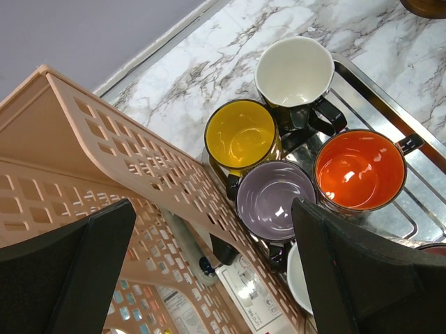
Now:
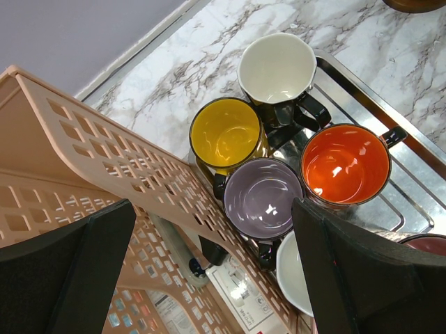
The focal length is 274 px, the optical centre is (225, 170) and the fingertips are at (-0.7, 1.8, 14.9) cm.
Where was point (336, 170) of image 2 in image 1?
[349, 174]
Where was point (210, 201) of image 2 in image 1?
[222, 201]
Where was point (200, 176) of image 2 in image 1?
[212, 176]
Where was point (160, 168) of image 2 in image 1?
[176, 167]
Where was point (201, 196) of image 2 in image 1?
[214, 196]
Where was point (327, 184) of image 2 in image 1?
[340, 189]
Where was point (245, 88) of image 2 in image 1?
[262, 91]
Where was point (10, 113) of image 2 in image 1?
[39, 110]
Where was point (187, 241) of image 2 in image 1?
[198, 239]
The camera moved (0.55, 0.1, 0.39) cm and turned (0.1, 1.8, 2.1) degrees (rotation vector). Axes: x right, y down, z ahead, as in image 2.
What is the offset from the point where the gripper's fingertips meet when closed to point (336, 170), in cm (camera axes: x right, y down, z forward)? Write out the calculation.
In image 1: (349, 174)
Lens distortion: small
With the camera's turn undone = (349, 174) rotated by (-0.1, -1.8, -2.1) degrees = (339, 170)
Parallax in x = 339 - 336 = 3 px, too small to triangulate
Depth by eye ~ 35.2 cm
Right of the camera = (x - centre x) * depth / focal length = (336 - 225) * 35.2 / 274 = 14.3 cm
Down from the camera = (y - centre y) * depth / focal length = (170 - 170) * 35.2 / 274 = 0.0 cm
Offset = (right, down, depth) - fingertips = (14.3, 0.0, 35.2) - (-0.7, 1.8, 14.9) = (15.0, -1.8, 20.3) cm
Is that point where the fingertips would close? no
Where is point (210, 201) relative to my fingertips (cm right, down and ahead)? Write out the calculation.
In image 1: (222, 201)
Lens distortion: small
With the camera's turn undone = (222, 201) rotated by (-0.1, -1.8, -2.1) degrees = (215, 202)
Parallax in x = 215 - 210 = 5 px, too small to triangulate
Depth by eye ~ 36.6 cm
Right of the camera = (x - centre x) * depth / focal length = (210 - 225) * 36.6 / 274 = -2.0 cm
Down from the camera = (y - centre y) * depth / focal length = (201 - 170) * 36.6 / 274 = 4.1 cm
Offset = (right, down, depth) - fingertips = (-2.0, 4.1, 36.6) - (-0.7, 1.8, 14.9) = (-1.3, 2.3, 21.7) cm
Is that point where the fingertips would close? no
